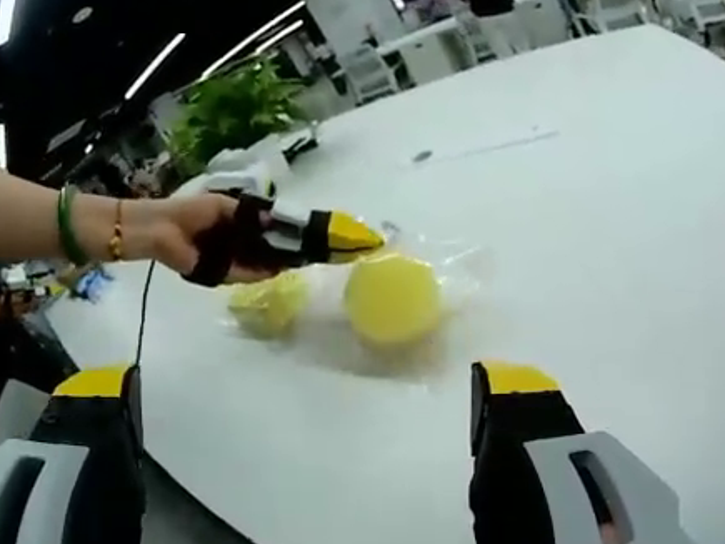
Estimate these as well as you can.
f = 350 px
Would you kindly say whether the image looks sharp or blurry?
Rather blurry.
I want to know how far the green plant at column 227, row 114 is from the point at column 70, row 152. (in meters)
5.242 m
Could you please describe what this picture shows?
A hand wearing a black and grey gripper with yellow tips reaches toward yellow items in clear plastic on a white table, with another gripper's jaws in the foreground and an indoor room behind.
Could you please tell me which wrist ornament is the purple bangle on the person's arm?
The bangle is green, not purple.
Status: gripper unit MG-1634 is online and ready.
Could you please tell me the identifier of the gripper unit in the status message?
The gripper unit's identifier is MG-1634.
